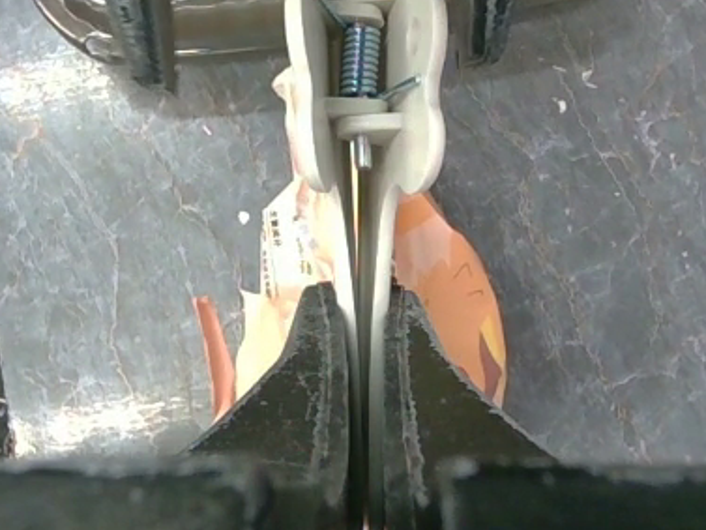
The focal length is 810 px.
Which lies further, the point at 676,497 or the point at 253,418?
the point at 253,418

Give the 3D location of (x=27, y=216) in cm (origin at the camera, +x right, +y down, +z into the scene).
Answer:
(-18.9, -2.9, 47.5)

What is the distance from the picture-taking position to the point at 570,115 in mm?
486

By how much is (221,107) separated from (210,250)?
3.34 inches

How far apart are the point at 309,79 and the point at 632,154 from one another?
413 millimetres

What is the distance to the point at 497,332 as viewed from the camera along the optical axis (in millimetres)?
410

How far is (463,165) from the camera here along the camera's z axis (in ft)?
1.587

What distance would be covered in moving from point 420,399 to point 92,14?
0.364m

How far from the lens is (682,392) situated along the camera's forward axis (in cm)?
48.7

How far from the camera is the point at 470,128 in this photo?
484 mm

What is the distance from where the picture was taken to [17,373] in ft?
1.552

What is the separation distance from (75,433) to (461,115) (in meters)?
0.293

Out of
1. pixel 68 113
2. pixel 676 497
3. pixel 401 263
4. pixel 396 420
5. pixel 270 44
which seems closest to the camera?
pixel 676 497

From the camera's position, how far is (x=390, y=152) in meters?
0.122

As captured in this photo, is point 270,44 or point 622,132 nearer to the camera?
point 270,44

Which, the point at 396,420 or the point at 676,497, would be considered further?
the point at 396,420

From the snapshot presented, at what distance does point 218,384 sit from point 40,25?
237mm

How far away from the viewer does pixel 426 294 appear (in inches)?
15.15

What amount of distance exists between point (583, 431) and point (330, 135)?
40.6cm

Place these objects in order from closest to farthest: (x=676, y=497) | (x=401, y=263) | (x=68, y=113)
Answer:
(x=676, y=497) < (x=401, y=263) < (x=68, y=113)

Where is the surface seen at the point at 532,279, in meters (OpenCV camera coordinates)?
(0.109, 0.009, 0.484)

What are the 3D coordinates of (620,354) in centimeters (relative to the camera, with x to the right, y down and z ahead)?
(16.2, 5.4, 48.6)

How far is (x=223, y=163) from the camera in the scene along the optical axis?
1.571 feet
